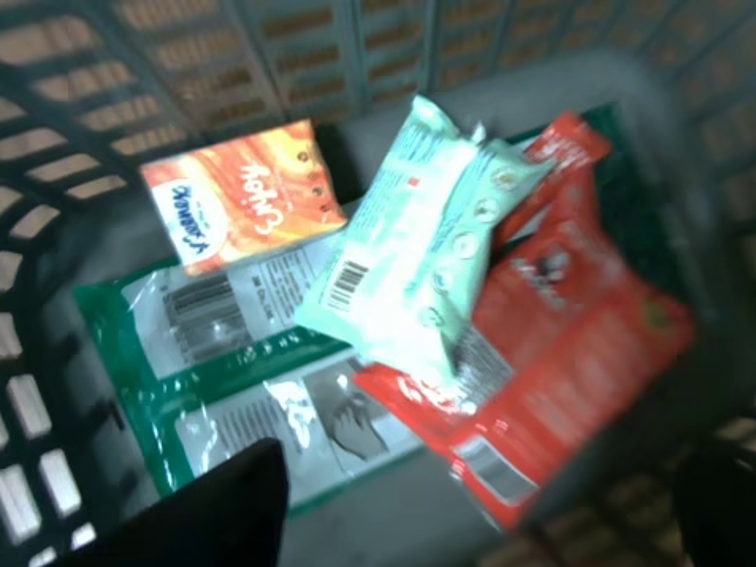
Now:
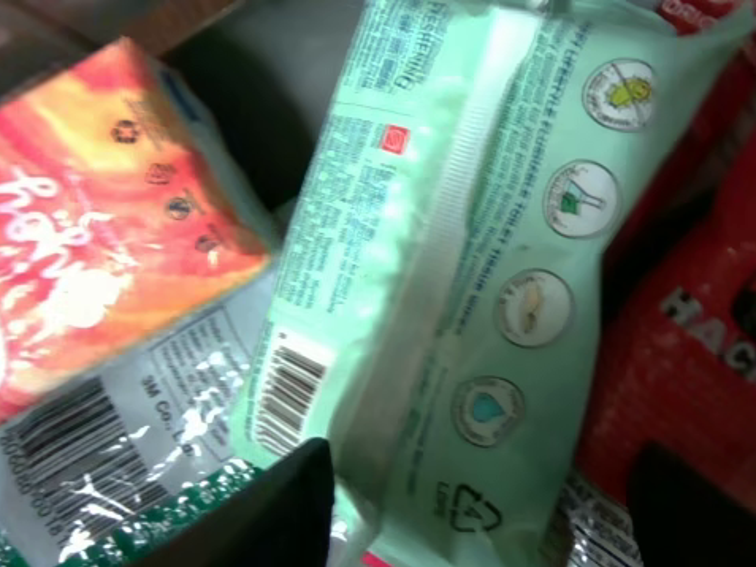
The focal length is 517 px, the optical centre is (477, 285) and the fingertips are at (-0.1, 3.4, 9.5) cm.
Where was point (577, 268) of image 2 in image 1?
[482, 233]
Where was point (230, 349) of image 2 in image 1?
[304, 268]
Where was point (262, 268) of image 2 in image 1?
[342, 225]
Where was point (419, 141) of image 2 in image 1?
[423, 183]
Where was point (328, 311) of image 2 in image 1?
[374, 244]
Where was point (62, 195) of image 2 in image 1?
[270, 176]
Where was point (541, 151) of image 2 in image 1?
[473, 193]
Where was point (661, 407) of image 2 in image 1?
[507, 299]
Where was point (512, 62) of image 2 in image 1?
[465, 161]
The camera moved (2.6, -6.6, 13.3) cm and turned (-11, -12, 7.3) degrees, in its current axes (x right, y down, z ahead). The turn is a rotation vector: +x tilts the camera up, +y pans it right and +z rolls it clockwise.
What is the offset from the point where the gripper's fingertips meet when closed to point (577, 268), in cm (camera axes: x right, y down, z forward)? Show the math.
Match in image 1: (482, 233)
Lens distortion: small
Without the rotation = (482, 233) rotated by (11, 12, -7.3) degrees = (581, 119)
Disparity in y = 119 - 268 = -149 px
Pixels from centre = 119 - 285 = -166 px
Depth = (focal length × move down - pixels from centre × move ahead) / disparity = (517 × (-6.6) - (-166) × 13.3) / (-149) = (-3412.2 - (-2207.8)) / (-149) = -1204.4 / (-149) = 8.1 cm
Right of the camera = (x - centre x) × depth / focal length = (577 - 477) × 8.1 / 517 = 1.6 cm
Down from the camera = (y - centre y) × depth / focal length = (268 - 285) × 8.1 / 517 = -0.3 cm
From the fingertips = (right, down, depth) - fingertips = (1.6, -0.3, 8.1) - (-0.1, 3.4, 9.5) = (1.7, -3.7, -1.4) cm
Is that point where the fingertips would close? no
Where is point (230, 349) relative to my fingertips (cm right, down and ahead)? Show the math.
Match in image 1: (304, 268)
Lens distortion: small
Without the rotation = (304, 268) rotated by (11, 12, -7.3) degrees = (409, 185)
Disparity in x = 409 - 230 = 179 px
Pixels from centre = 409 - 477 = -68 px
Depth = (focal length × move right - pixels from centre × move ahead) / disparity = (517 × 2.6 - (-68) × 13.3) / 179 = (1344.2 - (-904.4)) / 179 = 2248.6 / 179 = 12.6 cm
Right of the camera = (x - centre x) × depth / focal length = (230 - 477) × 12.6 / 517 = -6.0 cm
Down from the camera = (y - centre y) × depth / focal length = (349 - 285) × 12.6 / 517 = 1.6 cm
From the fingertips = (right, down, depth) - fingertips = (-6.0, 1.6, 12.6) - (-0.1, 3.4, 9.5) = (-5.9, -1.8, 3.1) cm
Is that point where the fingertips would close? no
